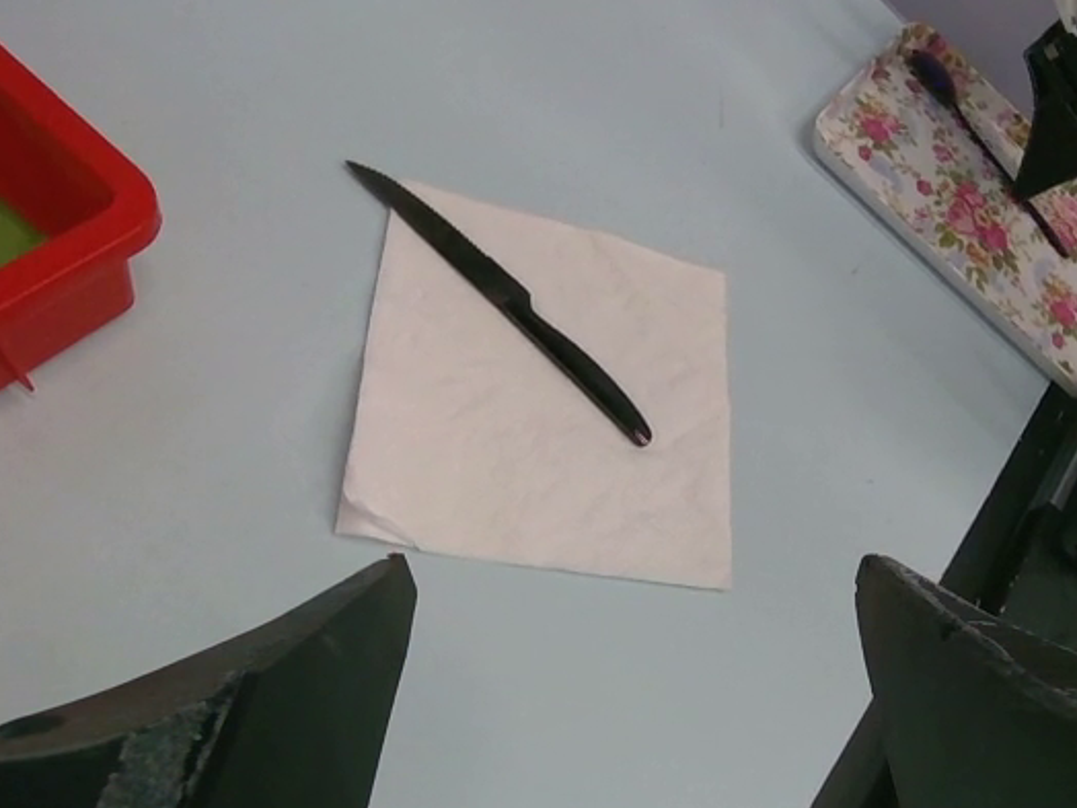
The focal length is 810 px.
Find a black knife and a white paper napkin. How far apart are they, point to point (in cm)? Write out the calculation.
Black knife: at (498, 286), depth ≈ 43.0 cm
White paper napkin: at (484, 457), depth ≈ 39.7 cm
Offset in the image plane ≈ 9.3 cm
Depth offset = 43.0 - 39.7 = 3.3 cm
Straight-line distance = sqrt(offset in the image plane^2 + depth offset^2) = sqrt(9.3^2 + 3.3^2) = 9.9 cm
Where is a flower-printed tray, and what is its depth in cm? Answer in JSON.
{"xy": [1073, 311], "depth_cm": 62.5}
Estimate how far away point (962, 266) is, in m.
0.590
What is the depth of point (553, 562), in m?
0.393
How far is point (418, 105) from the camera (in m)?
0.456
